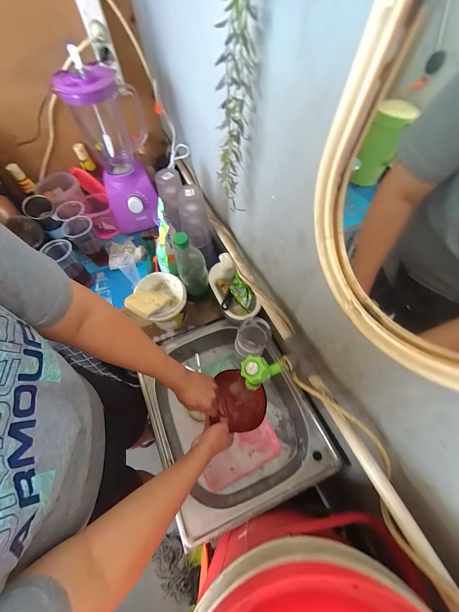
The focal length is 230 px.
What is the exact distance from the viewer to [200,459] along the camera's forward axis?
421 mm

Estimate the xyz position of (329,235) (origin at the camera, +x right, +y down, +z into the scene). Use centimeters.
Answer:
(11.8, -8.0, 28.5)

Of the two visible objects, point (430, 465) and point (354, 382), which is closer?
point (430, 465)

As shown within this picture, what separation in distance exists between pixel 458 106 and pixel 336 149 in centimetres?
38.5

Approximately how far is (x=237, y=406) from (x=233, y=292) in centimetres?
31.4

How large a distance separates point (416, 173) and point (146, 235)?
79.1cm

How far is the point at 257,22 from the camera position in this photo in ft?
1.066

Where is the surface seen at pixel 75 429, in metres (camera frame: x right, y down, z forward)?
(-0.208, 0.169, 0.284)

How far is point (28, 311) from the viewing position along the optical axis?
26.6 centimetres

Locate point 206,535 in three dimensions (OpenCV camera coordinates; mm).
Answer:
(-50, 497, 441)

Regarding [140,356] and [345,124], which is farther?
[140,356]

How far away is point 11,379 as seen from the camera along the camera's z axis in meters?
0.219

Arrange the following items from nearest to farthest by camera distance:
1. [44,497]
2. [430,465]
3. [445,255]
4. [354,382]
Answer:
[44,497]
[430,465]
[354,382]
[445,255]

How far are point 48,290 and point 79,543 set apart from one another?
331 mm

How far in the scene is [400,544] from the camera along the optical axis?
0.941 feet

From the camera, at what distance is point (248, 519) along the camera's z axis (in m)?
0.457

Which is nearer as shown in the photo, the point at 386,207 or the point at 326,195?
the point at 326,195

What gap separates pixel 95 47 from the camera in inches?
28.06

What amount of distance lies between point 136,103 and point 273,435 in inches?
41.71

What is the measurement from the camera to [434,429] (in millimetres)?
282

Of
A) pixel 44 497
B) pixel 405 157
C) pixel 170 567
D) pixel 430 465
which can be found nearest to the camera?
pixel 44 497

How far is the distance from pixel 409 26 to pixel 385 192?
0.446m

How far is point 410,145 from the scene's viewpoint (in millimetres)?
501
